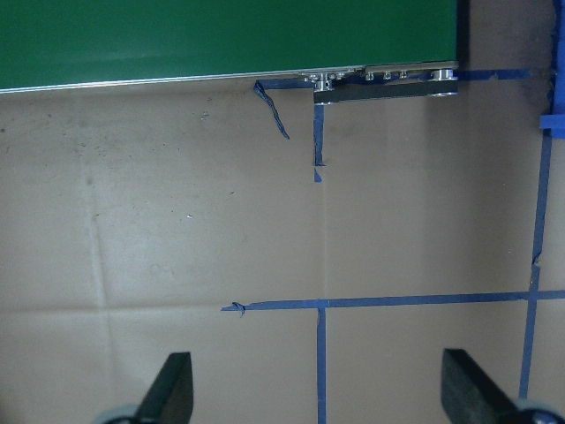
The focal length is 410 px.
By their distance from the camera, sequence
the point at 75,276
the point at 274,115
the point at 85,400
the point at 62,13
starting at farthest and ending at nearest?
the point at 85,400
the point at 75,276
the point at 274,115
the point at 62,13

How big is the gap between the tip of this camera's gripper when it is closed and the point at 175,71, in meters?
0.276

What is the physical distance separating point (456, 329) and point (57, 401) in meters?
0.479

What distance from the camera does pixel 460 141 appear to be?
429 mm

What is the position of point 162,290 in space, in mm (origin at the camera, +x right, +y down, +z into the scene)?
(-137, 88, 462)

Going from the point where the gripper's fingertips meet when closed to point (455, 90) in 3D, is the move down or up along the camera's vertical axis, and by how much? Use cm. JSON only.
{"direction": "up", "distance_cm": 15.9}

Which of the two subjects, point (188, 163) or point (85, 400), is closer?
point (188, 163)

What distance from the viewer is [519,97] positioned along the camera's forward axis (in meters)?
0.419

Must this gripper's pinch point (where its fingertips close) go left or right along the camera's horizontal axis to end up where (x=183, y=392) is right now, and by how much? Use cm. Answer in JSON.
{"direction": "left", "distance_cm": 4.5}

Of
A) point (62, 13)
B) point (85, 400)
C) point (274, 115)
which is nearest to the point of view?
point (62, 13)

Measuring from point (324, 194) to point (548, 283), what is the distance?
27.4 centimetres

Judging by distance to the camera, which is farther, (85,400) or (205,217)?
(85,400)

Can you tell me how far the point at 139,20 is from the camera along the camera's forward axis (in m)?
0.340

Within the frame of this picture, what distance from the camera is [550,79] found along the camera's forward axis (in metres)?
0.416

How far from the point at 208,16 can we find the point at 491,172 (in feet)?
1.053

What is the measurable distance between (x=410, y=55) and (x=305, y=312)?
0.939 ft

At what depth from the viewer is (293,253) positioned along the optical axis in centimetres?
45.3

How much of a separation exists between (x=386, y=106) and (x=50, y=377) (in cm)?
49.2

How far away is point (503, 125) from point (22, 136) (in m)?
0.501

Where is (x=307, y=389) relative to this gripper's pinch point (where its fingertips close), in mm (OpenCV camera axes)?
(16, 153, 326)

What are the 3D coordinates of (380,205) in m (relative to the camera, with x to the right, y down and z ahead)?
(0.103, -0.007, 0.442)

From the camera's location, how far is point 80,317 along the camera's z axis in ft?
1.536

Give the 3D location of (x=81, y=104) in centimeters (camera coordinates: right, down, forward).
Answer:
(-20.8, -11.0, 42.1)

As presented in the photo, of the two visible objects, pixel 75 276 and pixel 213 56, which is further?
pixel 75 276

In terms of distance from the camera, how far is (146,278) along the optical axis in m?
0.459

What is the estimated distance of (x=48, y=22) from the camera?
1.117ft

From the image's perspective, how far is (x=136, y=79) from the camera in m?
0.347
